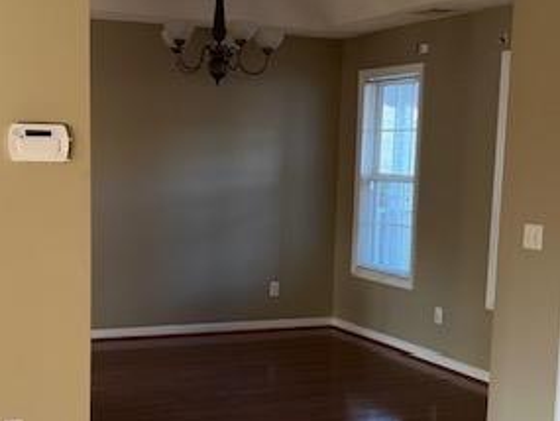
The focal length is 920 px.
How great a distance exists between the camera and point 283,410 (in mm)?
5290

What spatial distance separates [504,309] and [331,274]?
3.47 meters

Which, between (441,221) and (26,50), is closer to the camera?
(26,50)

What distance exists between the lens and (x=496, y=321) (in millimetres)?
4611

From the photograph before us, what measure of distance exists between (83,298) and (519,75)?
2.34m

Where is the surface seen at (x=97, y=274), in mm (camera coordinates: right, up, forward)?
(-1417, -497, 7058)

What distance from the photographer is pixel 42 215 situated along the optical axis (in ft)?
11.5

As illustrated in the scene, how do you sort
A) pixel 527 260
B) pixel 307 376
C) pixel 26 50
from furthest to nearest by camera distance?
1. pixel 307 376
2. pixel 527 260
3. pixel 26 50

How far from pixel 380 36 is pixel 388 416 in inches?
131

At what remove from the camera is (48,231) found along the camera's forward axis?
351 centimetres

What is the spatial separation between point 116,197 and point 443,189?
248cm

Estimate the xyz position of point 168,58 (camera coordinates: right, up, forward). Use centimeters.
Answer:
(-88, 119, 728)

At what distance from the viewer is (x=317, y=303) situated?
7.92 meters

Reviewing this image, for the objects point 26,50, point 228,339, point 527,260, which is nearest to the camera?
point 26,50

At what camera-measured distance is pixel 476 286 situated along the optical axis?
624cm

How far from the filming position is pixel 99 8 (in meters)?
6.64

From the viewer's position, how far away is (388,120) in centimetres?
740

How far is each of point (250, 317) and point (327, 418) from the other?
2.55m

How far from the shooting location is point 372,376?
6.19m

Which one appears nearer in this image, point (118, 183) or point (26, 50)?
point (26, 50)

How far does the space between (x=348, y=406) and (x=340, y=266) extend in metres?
2.56

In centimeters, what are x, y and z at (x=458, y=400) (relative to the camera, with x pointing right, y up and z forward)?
(110, -117, 564)
